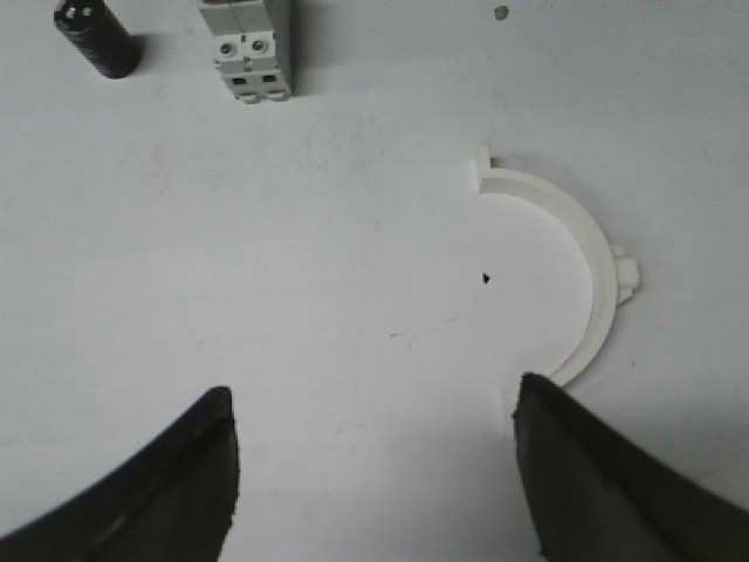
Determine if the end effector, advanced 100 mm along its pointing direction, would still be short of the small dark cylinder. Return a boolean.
true

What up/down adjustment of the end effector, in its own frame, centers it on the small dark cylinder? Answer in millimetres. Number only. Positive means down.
-85

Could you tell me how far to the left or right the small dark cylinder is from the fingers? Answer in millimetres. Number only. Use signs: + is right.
-164

